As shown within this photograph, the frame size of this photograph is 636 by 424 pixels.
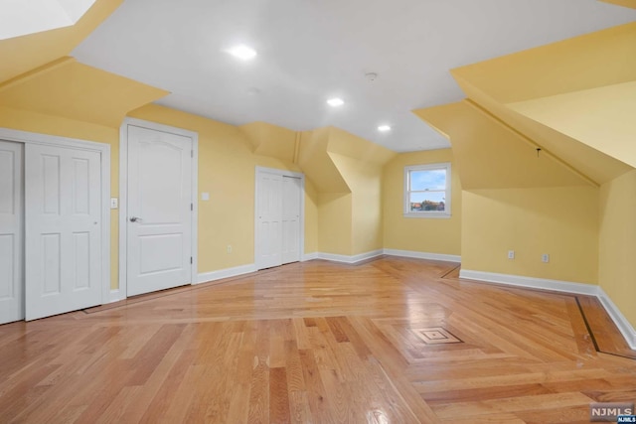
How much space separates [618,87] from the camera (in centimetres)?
209

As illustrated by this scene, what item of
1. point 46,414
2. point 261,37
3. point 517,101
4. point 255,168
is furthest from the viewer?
point 255,168

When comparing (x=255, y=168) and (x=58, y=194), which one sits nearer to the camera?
(x=58, y=194)

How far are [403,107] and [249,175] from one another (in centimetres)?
265

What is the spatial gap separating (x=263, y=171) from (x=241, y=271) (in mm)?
1778

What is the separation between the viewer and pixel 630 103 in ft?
6.69

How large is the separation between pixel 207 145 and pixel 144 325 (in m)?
2.55

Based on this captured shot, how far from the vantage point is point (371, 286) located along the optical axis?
4.02m

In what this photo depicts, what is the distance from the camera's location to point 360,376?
5.99ft

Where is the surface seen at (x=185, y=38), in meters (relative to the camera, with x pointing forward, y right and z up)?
(2.12, -1.00, 1.31)

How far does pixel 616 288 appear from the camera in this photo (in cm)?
279

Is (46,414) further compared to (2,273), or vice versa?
(2,273)

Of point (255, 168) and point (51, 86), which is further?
point (255, 168)

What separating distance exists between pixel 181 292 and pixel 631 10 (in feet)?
15.6

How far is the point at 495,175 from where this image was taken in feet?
13.1

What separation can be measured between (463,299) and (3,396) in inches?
157

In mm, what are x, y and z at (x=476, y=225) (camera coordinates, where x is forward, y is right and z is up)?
(4383, 2468, -217)

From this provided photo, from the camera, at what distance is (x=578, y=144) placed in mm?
2406

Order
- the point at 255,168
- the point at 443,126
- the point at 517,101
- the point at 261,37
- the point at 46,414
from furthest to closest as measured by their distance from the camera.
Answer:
the point at 255,168 > the point at 443,126 > the point at 517,101 > the point at 261,37 > the point at 46,414

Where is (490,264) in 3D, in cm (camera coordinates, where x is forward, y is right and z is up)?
(426, 261, -80)

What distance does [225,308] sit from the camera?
3.09m

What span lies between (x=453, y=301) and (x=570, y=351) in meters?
1.22

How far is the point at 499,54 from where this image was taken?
2.29 metres
